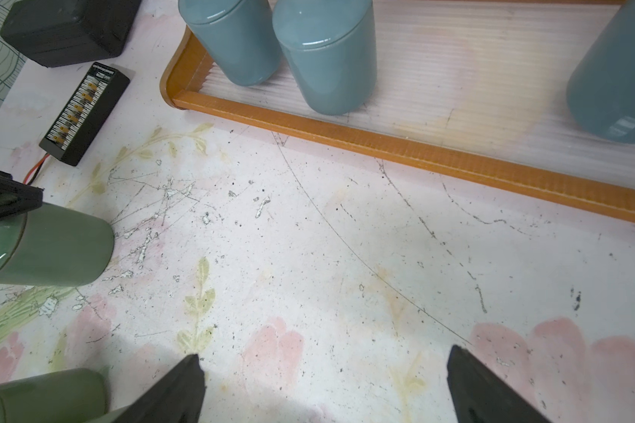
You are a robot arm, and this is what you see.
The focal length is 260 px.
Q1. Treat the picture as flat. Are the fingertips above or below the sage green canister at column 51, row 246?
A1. In the picture, the fingertips are below the sage green canister at column 51, row 246.

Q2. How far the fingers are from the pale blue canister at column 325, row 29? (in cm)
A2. Around 18.7 centimeters, I'd say.

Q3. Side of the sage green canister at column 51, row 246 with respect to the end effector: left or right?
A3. Left, judging by the image.

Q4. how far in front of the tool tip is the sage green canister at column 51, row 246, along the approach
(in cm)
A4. About 14.8 centimeters along the axis.

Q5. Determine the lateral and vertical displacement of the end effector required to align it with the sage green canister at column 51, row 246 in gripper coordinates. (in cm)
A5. Move 26.7 centimeters to the left and 4.4 centimeters down.

